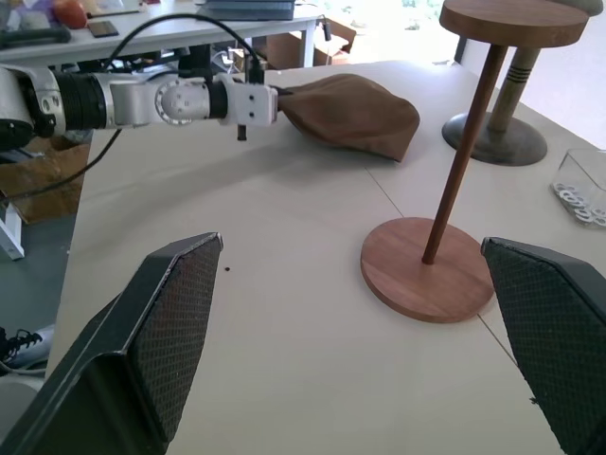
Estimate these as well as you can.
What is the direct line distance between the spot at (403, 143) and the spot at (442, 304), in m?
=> About 0.273m apart.
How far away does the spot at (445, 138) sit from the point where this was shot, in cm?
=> It's roughly 61.7cm from the lens.
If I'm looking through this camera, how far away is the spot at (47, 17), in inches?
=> Its depth is about 48.8in.
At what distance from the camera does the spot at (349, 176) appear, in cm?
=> Maybe 53.5cm.
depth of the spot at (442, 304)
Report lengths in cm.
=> The spot at (442, 304) sits about 36.5cm away.
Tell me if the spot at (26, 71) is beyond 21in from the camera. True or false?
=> False.
